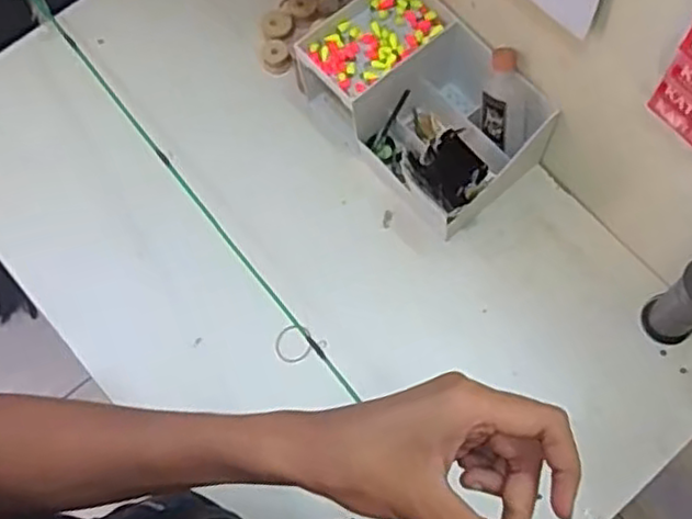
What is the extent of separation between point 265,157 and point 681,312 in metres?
0.465

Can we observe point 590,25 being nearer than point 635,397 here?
Yes

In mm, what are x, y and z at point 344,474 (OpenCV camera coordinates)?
(0, 100, 333)

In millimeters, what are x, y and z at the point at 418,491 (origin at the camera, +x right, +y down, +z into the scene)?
(34, 106, 325)

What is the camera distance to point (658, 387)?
26.95 inches

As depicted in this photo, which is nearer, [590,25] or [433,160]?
[590,25]

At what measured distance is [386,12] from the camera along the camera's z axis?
764 millimetres

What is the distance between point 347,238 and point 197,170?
0.641 ft

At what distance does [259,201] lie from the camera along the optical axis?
2.693ft

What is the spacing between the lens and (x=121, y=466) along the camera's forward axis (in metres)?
0.375

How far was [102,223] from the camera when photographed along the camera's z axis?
2.639 ft

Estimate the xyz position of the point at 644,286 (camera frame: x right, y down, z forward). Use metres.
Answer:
(0.300, 0.028, 0.710)

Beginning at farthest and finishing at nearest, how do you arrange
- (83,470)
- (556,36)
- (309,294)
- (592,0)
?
(309,294) → (556,36) → (592,0) → (83,470)

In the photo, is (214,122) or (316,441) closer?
(316,441)

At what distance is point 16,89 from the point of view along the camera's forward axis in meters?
0.858

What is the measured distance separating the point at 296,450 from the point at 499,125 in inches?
18.88

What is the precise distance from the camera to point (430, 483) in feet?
1.068

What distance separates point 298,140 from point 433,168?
0.684 feet

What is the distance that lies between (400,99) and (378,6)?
3.82 inches

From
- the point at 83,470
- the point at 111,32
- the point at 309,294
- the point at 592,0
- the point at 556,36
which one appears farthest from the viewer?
the point at 111,32

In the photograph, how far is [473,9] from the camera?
0.701m

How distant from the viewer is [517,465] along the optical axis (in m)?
0.353

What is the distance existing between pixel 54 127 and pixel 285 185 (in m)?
0.264
